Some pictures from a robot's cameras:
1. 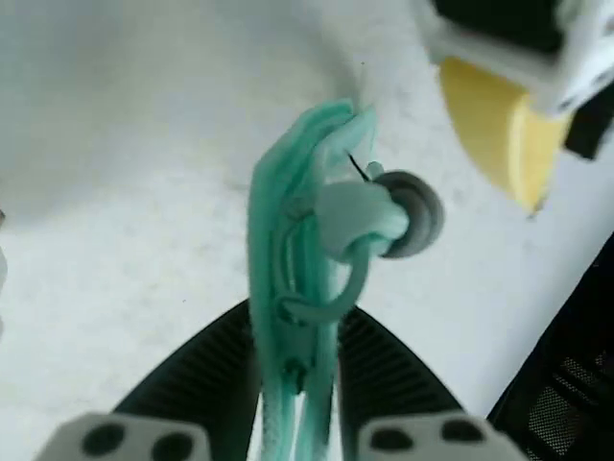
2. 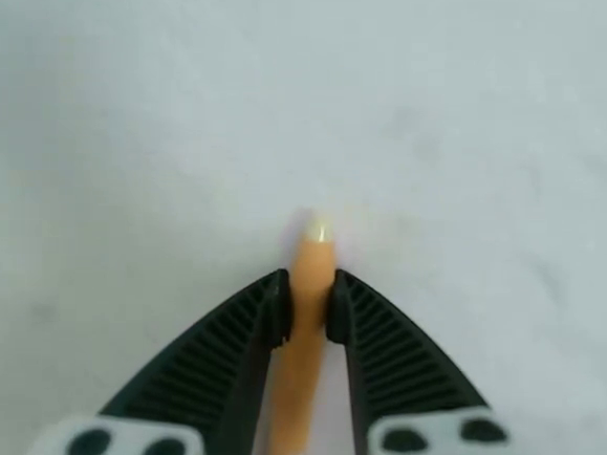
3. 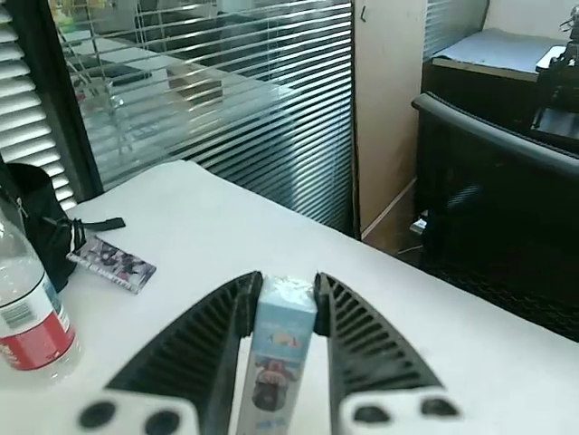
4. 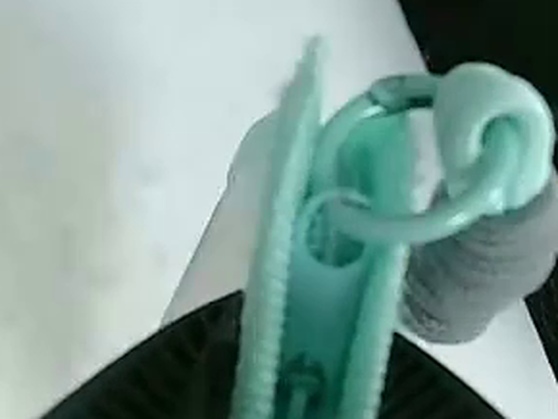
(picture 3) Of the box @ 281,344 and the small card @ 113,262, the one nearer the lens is the box.
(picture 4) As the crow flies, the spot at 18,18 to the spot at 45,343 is 15.2 centimetres.
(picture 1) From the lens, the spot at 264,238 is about 11.5 centimetres away.
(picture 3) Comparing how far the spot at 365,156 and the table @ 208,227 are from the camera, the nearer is the table @ 208,227.
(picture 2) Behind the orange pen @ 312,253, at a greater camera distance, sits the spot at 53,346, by 2.4 centimetres.
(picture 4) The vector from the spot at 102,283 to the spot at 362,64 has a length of 22.8 centimetres.
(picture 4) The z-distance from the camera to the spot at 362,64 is 53.6 centimetres.
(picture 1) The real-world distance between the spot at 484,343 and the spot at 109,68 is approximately 40.2 centimetres.
